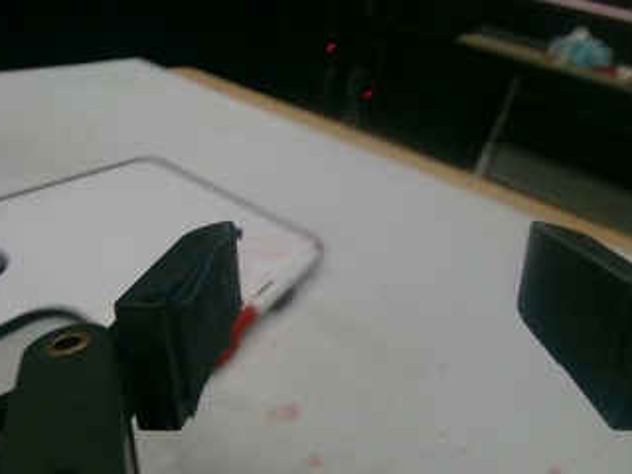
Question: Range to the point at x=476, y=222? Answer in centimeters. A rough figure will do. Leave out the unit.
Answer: 39

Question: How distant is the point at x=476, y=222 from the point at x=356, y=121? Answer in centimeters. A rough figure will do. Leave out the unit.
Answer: 177

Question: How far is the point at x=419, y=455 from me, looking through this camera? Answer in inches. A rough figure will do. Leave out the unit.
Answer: 8

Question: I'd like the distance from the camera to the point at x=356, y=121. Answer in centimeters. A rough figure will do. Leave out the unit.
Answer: 207

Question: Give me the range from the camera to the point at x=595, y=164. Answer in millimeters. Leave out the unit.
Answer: 1528

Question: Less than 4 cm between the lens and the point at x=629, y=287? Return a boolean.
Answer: false

